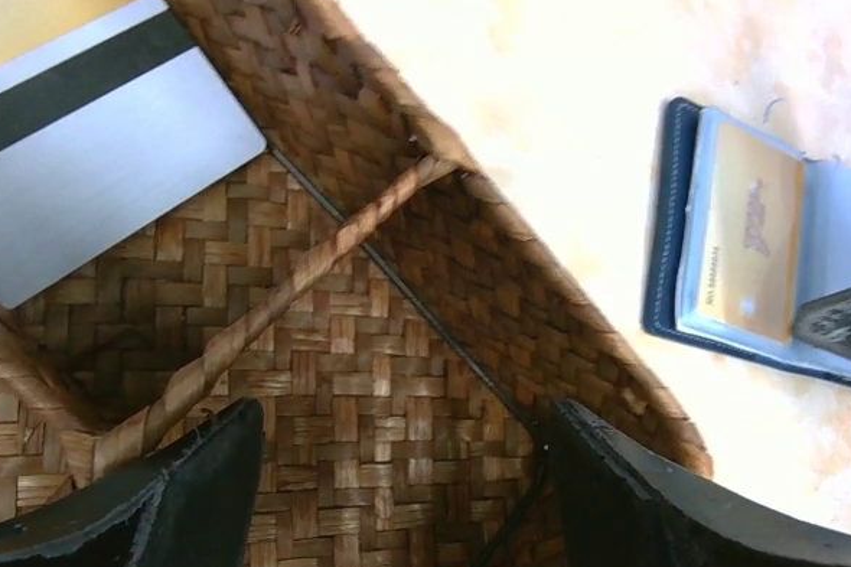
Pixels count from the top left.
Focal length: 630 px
Is the gold credit card @ (752, 234) in the direction the gripper goes when it moves left in the camera image?

no

From the camera's view, which of the two is not the rightmost: the gold credit card @ (752, 234) or the pale credit card @ (43, 160)?

the pale credit card

